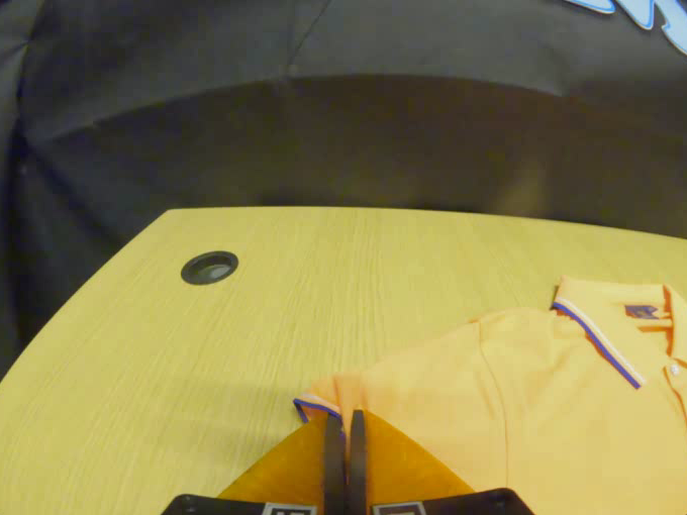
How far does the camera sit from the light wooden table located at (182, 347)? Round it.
7in

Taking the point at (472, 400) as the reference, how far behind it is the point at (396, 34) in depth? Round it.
4in

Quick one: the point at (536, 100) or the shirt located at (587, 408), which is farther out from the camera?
The point at (536, 100)

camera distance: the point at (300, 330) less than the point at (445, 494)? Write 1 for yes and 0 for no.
0

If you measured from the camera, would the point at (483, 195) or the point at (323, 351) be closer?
The point at (323, 351)

